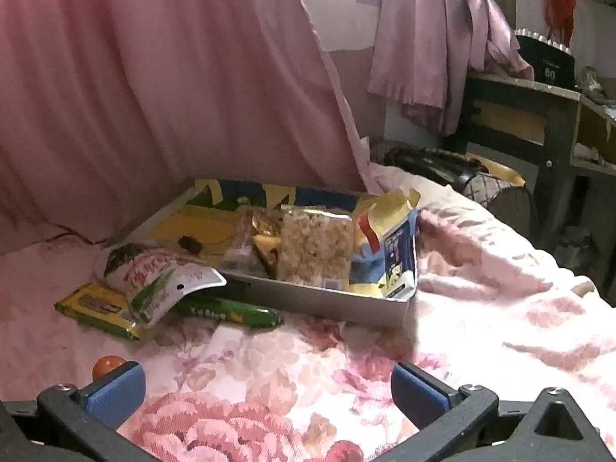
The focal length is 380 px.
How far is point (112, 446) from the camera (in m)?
0.06
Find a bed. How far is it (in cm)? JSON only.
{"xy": [492, 309], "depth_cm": 37.5}
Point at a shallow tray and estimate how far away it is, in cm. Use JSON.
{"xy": [329, 302], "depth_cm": 35.5}
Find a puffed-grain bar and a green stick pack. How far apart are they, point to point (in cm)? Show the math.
Puffed-grain bar: pixel (315, 247), depth ≈ 38.5 cm
Green stick pack: pixel (228, 311), depth ≈ 35.5 cm
Difference in the image plane ≈ 10.6 cm
Depth difference = 38.5 − 35.5 = 3.0 cm
Distance = √(difference in the image plane² + depth difference²) = √(10.6² + 3.0²) = 11.0 cm
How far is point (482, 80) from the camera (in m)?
0.70
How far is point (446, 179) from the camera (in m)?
0.60
